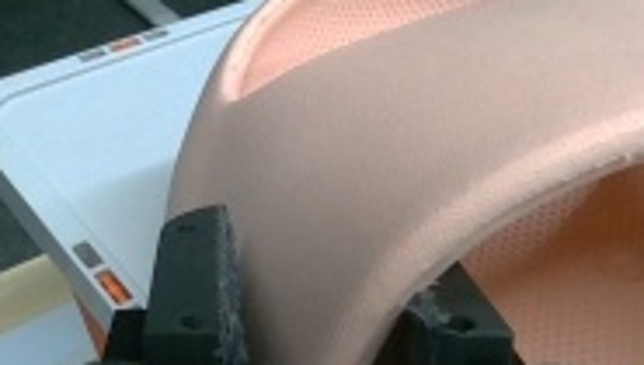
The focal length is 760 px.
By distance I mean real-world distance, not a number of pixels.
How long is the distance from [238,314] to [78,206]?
4.91 inches

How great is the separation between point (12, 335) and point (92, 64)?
18.1cm

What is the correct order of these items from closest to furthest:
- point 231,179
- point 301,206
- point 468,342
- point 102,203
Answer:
point 468,342 → point 301,206 → point 231,179 → point 102,203

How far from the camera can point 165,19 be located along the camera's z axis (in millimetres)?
1928

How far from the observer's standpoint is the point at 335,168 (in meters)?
0.096

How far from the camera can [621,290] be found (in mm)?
189

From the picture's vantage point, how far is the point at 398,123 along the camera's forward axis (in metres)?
0.096

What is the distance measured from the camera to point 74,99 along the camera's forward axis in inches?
9.50

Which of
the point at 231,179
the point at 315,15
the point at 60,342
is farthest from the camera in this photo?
the point at 60,342

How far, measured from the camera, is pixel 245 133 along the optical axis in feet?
0.431

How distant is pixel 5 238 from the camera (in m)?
1.328

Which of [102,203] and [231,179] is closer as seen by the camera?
[231,179]

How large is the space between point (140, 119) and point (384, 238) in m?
0.169

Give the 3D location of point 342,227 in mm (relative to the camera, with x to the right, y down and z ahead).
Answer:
(2, 5, 89)

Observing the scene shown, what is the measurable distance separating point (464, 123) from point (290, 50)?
89 millimetres

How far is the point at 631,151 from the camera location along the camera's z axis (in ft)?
0.272

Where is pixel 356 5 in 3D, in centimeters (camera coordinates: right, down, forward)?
(0.8, -4.2, 18.4)

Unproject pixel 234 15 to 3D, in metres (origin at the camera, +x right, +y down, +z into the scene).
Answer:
(-0.034, -0.064, 0.292)

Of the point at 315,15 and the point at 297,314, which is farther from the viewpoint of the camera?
the point at 315,15

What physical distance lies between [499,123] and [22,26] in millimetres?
1984

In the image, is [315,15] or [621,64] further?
[315,15]

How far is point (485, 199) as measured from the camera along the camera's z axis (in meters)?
0.082
